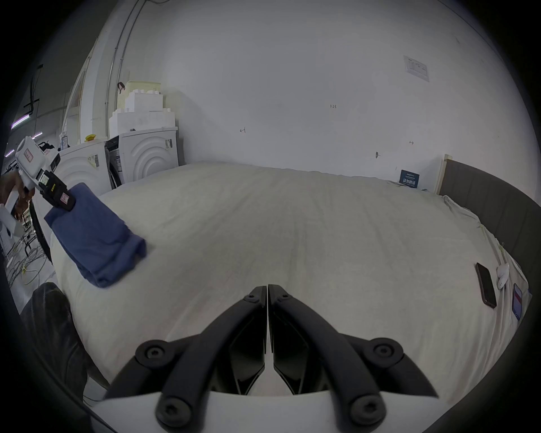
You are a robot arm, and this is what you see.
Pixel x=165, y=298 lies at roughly 180 millimeters from the camera.
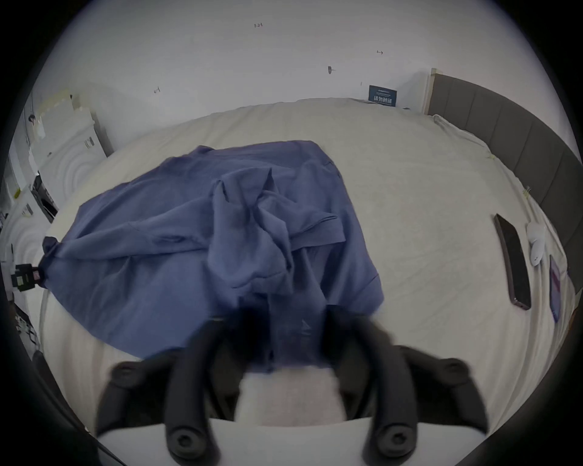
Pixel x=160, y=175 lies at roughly 286 millimeters from the camera.
